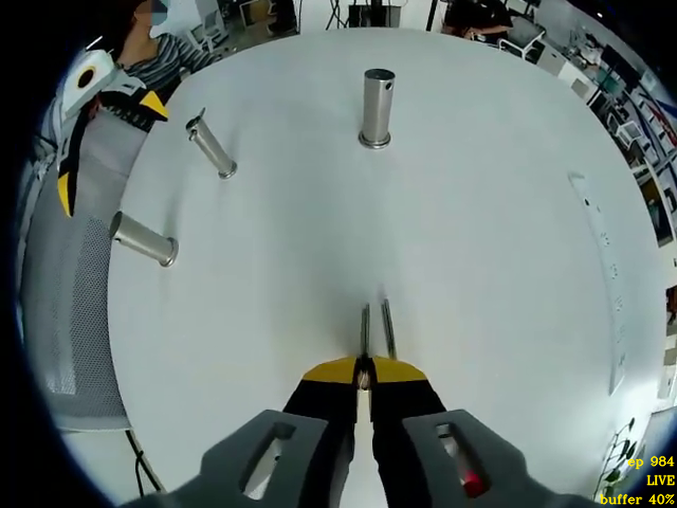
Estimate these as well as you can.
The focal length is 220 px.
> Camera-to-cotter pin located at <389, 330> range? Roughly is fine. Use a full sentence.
From where the picture was taken, the cotter pin located at <389, 330> is about 5 inches away.
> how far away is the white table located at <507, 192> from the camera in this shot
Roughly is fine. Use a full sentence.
The camera's distance to the white table located at <507, 192> comes out to 6 inches.
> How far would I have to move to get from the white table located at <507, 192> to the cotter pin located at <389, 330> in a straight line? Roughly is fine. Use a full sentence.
The Euclidean distance from the white table located at <507, 192> to the cotter pin located at <389, 330> measures 6 inches.
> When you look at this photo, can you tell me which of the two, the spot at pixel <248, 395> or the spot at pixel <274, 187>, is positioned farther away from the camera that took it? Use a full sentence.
Seen from the camera, of the spot at pixel <248, 395> and the spot at pixel <274, 187> the further one is the spot at pixel <274, 187>.
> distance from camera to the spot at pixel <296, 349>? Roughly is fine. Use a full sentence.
The image puts the spot at pixel <296, 349> at a depth of 5 inches.
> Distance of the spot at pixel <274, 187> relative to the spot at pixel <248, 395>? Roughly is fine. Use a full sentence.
A straight line from the spot at pixel <248, 395> to the spot at pixel <274, 187> would be 6 inches long.
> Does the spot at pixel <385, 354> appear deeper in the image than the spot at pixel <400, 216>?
no
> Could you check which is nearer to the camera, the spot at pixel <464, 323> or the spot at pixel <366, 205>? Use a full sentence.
In the depth comparison of the spot at pixel <464, 323> and the spot at pixel <366, 205>, the closer one is the spot at pixel <464, 323>.
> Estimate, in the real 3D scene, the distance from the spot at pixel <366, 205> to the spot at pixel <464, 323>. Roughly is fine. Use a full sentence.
A string stretched from the spot at pixel <366, 205> to the spot at pixel <464, 323> would measure 4 inches.
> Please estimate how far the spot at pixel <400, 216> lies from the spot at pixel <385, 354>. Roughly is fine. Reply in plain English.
Straight-line distance, the spot at pixel <400, 216> to the spot at pixel <385, 354>: 3 inches.
